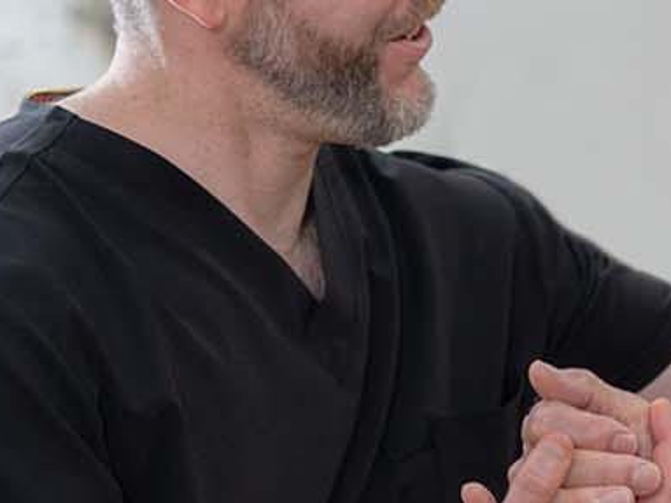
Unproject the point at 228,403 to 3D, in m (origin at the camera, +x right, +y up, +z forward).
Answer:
(-0.07, -0.11, 1.73)

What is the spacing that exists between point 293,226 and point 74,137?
7.4 inches

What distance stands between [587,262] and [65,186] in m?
0.54

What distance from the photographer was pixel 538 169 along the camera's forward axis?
2.97 m

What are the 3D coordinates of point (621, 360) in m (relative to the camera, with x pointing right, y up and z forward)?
(0.24, -0.09, 2.12)

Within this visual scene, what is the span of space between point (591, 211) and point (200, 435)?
133 centimetres

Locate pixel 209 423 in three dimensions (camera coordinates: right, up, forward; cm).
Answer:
(-9, -12, 172)

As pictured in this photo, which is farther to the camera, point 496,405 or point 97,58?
point 97,58

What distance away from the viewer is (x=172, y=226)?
1762mm

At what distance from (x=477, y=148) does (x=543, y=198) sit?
10 centimetres

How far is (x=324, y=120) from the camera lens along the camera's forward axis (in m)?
1.78

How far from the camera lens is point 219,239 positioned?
178 centimetres

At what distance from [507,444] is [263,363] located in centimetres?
27

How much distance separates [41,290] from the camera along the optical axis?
1.64 meters

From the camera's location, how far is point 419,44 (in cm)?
183

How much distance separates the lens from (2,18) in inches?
130

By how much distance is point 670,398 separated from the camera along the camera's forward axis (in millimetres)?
2160

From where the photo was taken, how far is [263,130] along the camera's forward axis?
181 centimetres

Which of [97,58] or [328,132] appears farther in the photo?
[97,58]

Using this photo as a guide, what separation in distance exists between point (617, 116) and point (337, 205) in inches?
43.8
